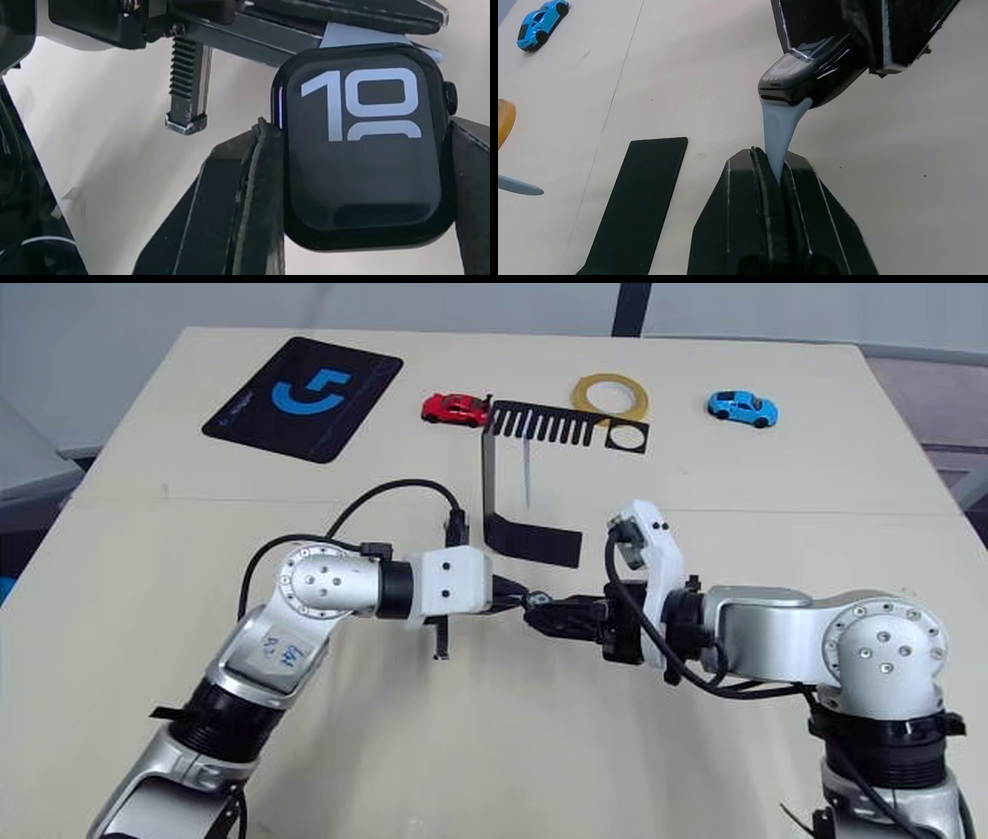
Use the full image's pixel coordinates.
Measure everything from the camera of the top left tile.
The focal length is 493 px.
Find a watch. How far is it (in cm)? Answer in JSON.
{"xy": [365, 147], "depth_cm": 9.5}
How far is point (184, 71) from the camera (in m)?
0.161
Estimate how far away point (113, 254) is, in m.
0.309
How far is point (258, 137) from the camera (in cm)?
9.5
